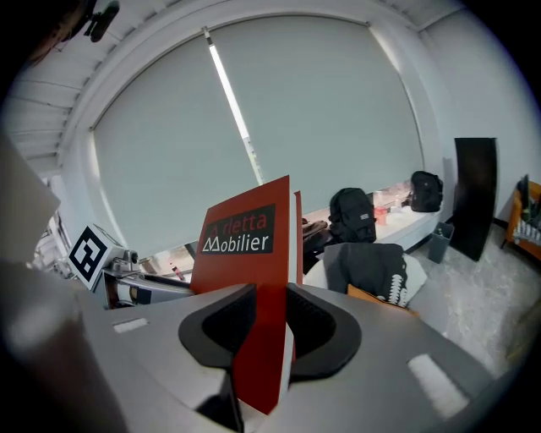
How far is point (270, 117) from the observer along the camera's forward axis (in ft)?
2.38

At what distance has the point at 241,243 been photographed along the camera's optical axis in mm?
140

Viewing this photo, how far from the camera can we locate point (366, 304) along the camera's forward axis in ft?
0.18

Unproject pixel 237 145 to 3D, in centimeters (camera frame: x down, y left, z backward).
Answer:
(-49.6, 22.7, -77.9)

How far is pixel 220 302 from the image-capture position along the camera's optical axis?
0.218ft

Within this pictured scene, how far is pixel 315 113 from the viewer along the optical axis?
71.5cm

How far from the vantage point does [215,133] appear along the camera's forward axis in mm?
742

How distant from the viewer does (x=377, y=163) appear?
82.1 cm

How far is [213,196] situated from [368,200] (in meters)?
1.14

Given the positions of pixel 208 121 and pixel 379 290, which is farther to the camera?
pixel 208 121

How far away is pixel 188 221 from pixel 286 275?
1080 millimetres

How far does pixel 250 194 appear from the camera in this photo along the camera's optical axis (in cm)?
15.9

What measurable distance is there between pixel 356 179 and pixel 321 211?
1.253ft

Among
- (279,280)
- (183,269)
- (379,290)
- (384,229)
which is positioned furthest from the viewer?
(183,269)

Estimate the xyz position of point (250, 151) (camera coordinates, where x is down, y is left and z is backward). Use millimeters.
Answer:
(-455, 135, -795)

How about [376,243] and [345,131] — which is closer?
[376,243]

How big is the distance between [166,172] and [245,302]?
116.0 cm

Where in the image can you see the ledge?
[423, 222]

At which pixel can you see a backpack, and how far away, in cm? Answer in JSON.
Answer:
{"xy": [350, 210], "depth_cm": 81.5}
